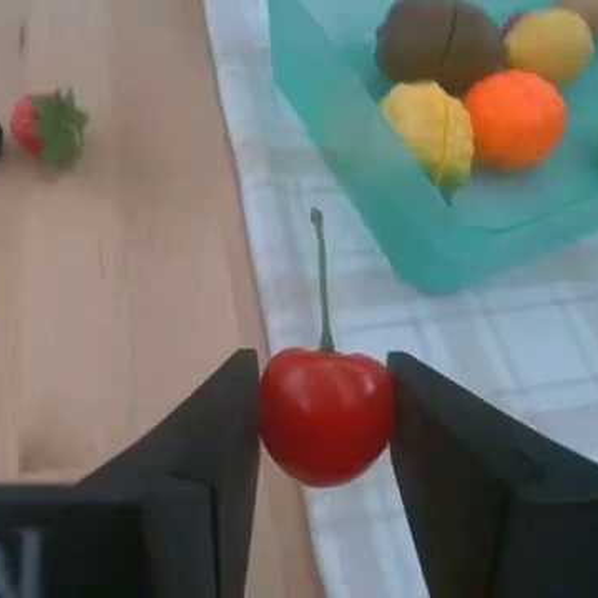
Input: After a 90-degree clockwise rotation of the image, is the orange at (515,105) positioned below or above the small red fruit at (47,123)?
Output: below
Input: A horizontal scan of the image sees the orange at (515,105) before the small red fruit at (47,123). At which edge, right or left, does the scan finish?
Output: left
